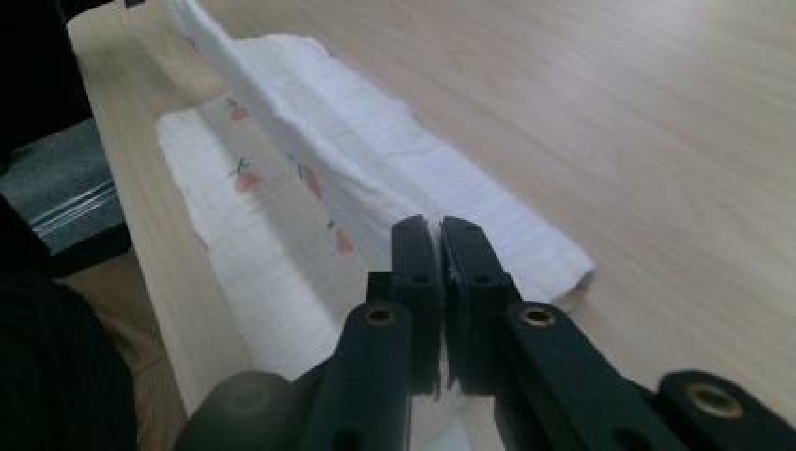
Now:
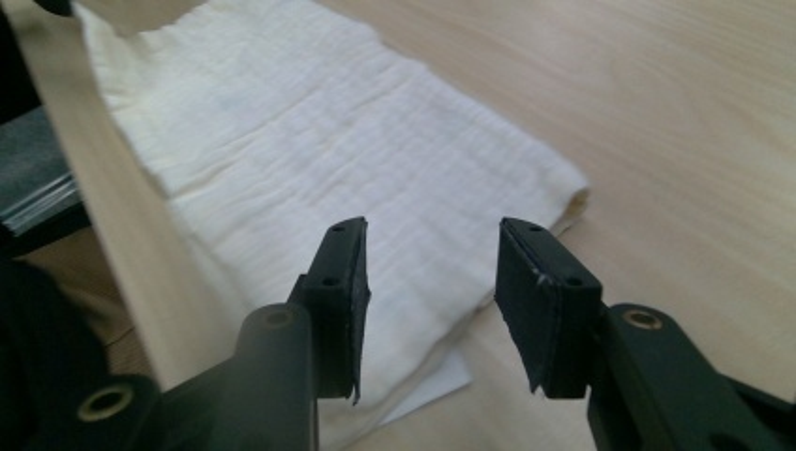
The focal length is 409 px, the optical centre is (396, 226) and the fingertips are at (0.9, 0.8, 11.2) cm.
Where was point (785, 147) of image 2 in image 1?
[774, 251]
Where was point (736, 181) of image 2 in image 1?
[727, 280]
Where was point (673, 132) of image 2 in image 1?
[671, 226]
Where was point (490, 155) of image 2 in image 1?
[506, 230]
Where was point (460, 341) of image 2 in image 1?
[463, 410]
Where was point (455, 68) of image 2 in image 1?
[477, 145]
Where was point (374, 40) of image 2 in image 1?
[406, 113]
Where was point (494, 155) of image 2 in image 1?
[509, 231]
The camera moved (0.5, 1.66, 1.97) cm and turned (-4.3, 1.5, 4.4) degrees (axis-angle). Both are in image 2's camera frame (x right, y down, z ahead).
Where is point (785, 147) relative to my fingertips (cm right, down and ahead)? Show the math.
Match in image 1: (774, 251)
Lens distortion: small
Without the rotation = (774, 251) rotated by (4.3, -1.5, -4.4) degrees = (755, 192)
Shift in y = 192 − 147 = 45 px
Pixels from centre = 192 − 226 = -34 px
Depth = (focal length × move down − pixels from centre × move ahead) / shift = (409 × 1.66 − (-34) × 1.97) / 45 = (678.94 − (-66.98)) / 45 = 745.92 / 45 = 16.6 cm
Right of the camera ≈ 16.0 cm
Down from the camera ≈ -3.2 cm
From the fingertips = (right, down, depth) − fingertips = (16.0, -3.2, 16.6) − (0.9, 0.8, 11.2) = (15.1, -4.0, 5.4) cm
Would the fingertips close on that exact spot? no
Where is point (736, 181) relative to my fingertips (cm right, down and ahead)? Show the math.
Match in image 1: (727, 280)
Lens distortion: small
Without the rotation = (727, 280) rotated by (4.3, -1.5, -4.4) degrees = (710, 224)
Shift in y = 224 − 181 = 43 px
Pixels from centre = 224 − 226 = -2 px
Depth = (focal length × move down − pixels from centre × move ahead) / shift = (409 × 1.66 − (-2) × 1.97) / 43 = (678.94 − (-3.94)) / 43 = 682.88 / 43 = 15.9 cm
Right of the camera ≈ 13.4 cm
Down from the camera ≈ -1.8 cm
From the fingertips = (right, down, depth) − fingertips = (13.4, -1.8, 15.9) − (0.9, 0.8, 11.2) = (12.5, -2.6, 4.7) cm
Would the fingertips close on that exact spot? no
